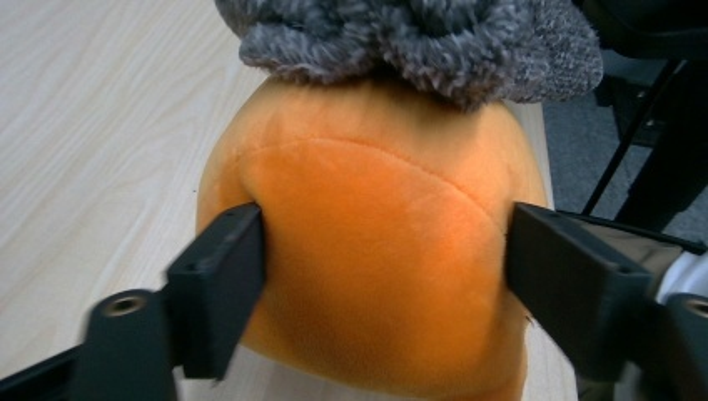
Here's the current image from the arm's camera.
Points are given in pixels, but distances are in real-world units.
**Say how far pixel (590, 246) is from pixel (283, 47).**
Approximately 7.8 cm

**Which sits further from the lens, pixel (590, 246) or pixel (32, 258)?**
Pixel (32, 258)

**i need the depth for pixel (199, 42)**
Approximately 29.6 cm

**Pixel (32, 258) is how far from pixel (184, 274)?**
Approximately 18.9 cm

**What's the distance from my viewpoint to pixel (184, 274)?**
Approximately 6.1 cm

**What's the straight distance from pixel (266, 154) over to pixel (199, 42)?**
Approximately 26.4 cm

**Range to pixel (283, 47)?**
Approximately 8.6 cm

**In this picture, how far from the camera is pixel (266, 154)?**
Approximately 8.5 cm

